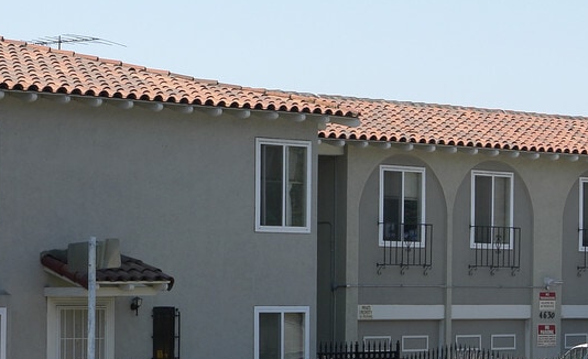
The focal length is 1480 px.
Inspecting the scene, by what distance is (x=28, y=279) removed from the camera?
22874 millimetres

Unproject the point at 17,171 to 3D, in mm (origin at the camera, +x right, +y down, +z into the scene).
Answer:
(-4308, -132, 22737)

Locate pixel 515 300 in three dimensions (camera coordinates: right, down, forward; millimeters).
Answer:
(4770, 2609, 32411)

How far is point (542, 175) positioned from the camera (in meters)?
32.9

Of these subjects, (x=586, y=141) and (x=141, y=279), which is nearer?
(x=141, y=279)

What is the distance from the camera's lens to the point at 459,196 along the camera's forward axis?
3155 centimetres

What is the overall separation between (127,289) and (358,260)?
7948 millimetres

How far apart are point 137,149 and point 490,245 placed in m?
10.3

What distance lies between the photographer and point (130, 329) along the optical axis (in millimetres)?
24030

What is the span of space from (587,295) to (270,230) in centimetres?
1035

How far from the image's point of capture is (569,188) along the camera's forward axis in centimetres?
3336

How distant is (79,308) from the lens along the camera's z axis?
23636mm

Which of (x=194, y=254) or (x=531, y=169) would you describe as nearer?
(x=194, y=254)

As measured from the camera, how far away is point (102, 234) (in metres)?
23.8

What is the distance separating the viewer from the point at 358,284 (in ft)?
97.3

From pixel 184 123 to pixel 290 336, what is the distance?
441 cm

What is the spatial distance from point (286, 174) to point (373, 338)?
513cm

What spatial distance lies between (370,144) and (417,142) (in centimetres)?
100

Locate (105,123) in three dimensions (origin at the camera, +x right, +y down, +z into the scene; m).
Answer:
(-3.08, -0.91, 23.97)

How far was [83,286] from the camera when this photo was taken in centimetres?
2270
